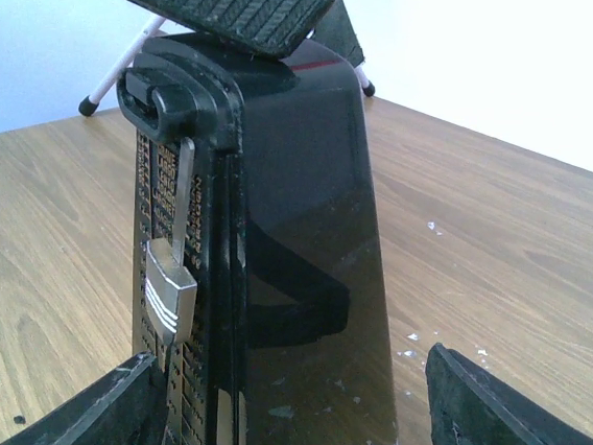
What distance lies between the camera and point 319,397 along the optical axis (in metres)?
0.089

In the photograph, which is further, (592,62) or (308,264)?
(592,62)

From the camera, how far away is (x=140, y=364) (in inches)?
3.24

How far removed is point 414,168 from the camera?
473 mm

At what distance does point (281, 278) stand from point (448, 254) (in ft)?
0.991

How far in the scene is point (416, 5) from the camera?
0.592 meters

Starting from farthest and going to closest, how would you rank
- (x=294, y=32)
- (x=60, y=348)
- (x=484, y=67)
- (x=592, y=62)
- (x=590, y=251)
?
(x=484, y=67)
(x=592, y=62)
(x=590, y=251)
(x=60, y=348)
(x=294, y=32)

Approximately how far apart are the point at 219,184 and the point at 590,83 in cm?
57.2

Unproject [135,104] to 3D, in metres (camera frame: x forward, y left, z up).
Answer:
(0.072, 0.029, 0.021)

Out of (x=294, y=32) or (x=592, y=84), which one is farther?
(x=592, y=84)

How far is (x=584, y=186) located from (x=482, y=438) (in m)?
0.496

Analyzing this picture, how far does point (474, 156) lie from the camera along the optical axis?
511 millimetres

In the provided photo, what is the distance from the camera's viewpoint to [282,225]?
0.233 feet

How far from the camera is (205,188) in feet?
0.224

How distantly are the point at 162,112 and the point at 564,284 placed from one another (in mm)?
355

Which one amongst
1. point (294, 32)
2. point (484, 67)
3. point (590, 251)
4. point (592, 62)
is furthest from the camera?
point (484, 67)

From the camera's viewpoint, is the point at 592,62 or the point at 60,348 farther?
the point at 592,62

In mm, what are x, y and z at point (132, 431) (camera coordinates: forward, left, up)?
(77, 32, -41)

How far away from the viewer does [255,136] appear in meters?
0.063

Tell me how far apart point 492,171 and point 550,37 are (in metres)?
0.181

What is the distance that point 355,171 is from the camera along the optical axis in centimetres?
7.7

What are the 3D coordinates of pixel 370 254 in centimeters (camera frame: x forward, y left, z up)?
(8.6, -1.5, -0.7)

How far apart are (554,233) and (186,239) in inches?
15.75
